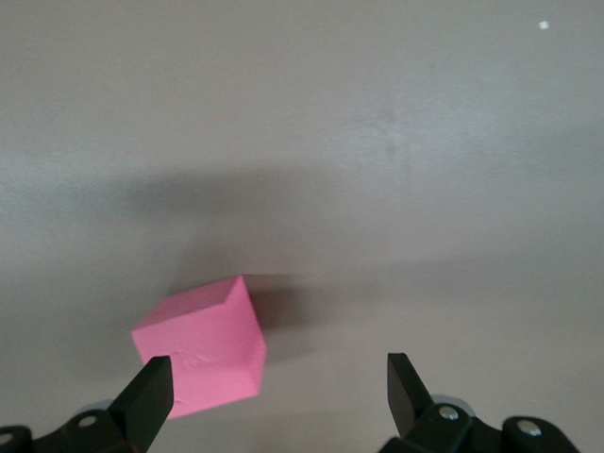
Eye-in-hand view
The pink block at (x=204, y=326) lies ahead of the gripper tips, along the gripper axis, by 0.044 m.
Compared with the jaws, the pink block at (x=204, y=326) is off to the left.
